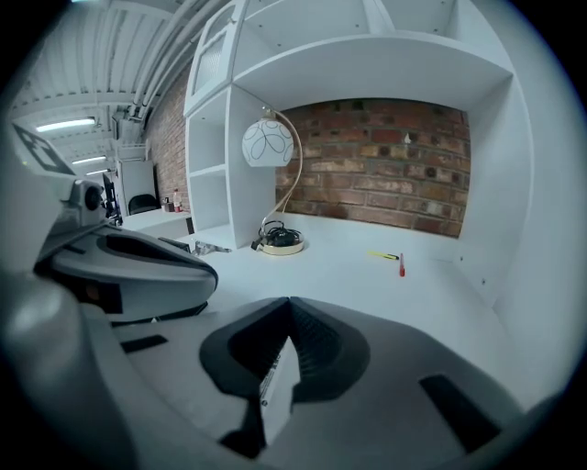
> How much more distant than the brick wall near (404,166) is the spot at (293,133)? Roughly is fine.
6 inches.
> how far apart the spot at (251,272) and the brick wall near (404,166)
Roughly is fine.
23 inches.
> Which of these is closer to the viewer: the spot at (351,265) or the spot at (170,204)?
The spot at (351,265).
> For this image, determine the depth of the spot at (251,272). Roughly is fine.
12 inches.
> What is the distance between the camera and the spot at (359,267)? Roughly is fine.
13 inches.
